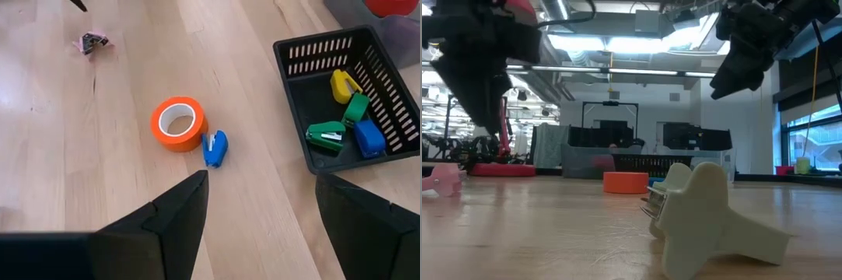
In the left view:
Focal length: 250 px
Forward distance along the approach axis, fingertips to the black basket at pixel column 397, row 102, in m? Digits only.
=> 0.147
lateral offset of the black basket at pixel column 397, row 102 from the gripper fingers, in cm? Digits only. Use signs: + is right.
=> +14.3
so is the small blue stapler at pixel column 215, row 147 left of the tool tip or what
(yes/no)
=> yes
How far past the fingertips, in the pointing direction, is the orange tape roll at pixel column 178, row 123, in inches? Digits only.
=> 7.8
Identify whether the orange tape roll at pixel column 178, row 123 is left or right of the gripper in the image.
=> left
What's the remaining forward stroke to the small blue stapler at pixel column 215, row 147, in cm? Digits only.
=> 15.4
